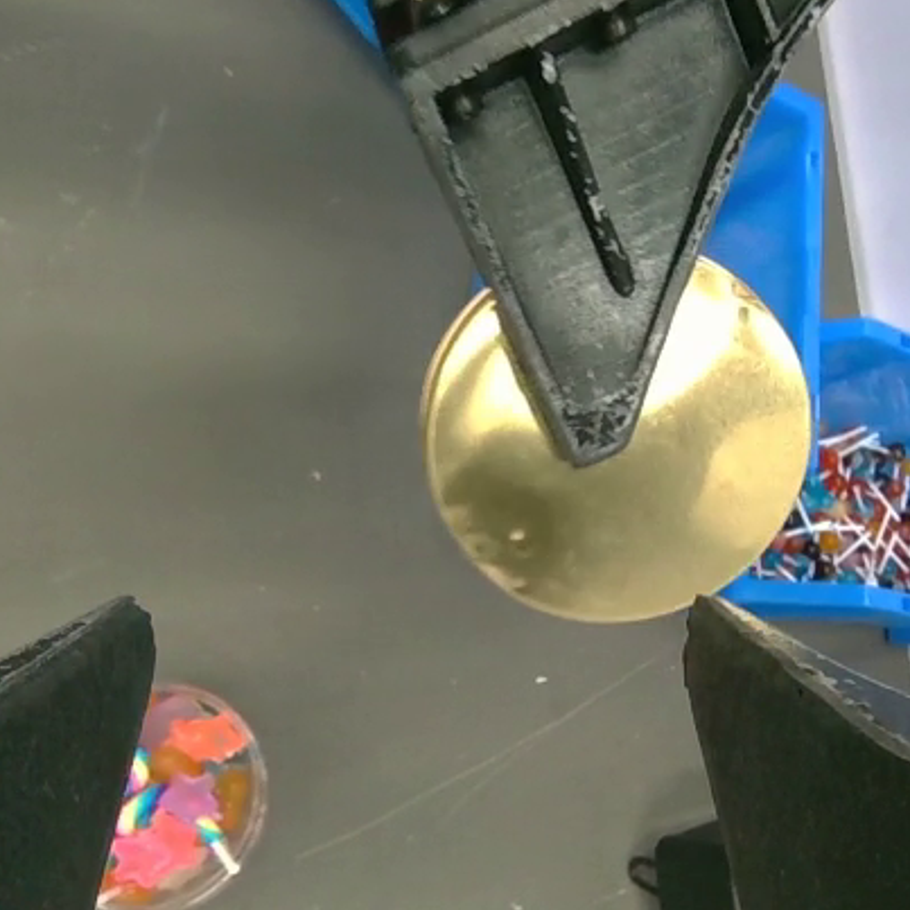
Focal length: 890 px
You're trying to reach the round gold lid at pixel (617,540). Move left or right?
Right, I think.

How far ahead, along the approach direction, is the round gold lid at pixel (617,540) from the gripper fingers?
Around 3.7 cm to go.

